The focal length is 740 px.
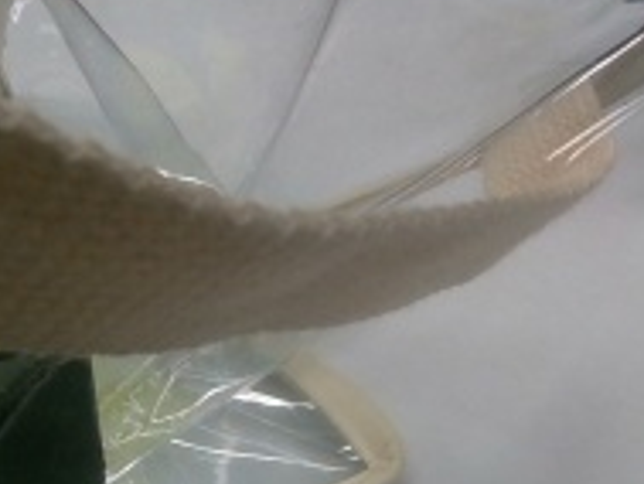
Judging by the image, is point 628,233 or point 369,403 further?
point 628,233

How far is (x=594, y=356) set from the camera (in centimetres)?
22.9

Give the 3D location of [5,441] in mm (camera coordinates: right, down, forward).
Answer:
(-30, 19, 71)

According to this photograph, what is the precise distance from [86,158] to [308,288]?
0.028 m

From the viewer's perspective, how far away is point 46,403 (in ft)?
0.259

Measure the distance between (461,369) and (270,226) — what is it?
17.6cm

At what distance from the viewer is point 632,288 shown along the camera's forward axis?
261 millimetres

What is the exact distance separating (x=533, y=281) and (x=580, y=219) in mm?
51

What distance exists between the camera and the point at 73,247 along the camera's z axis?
2.00 inches

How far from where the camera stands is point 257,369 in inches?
7.79

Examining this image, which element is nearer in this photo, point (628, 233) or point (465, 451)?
point (465, 451)

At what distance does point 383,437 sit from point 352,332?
4.7cm

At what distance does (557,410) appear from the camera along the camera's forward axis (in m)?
0.208

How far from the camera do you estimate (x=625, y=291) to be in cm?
26.0

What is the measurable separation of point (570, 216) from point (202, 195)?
0.885 ft

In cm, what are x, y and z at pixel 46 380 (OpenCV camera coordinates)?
(-2.9, 1.5, 7.9)

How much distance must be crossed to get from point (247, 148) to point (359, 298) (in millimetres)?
243

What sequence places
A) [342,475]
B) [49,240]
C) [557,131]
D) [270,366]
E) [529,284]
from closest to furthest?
[49,240] → [557,131] → [342,475] → [270,366] → [529,284]

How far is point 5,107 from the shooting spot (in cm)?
4.2

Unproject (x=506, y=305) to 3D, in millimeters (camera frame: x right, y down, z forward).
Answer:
(62, 21, 246)

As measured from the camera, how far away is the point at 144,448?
179mm

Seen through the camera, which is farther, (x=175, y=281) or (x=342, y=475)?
(x=342, y=475)

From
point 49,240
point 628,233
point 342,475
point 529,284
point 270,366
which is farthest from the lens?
point 628,233
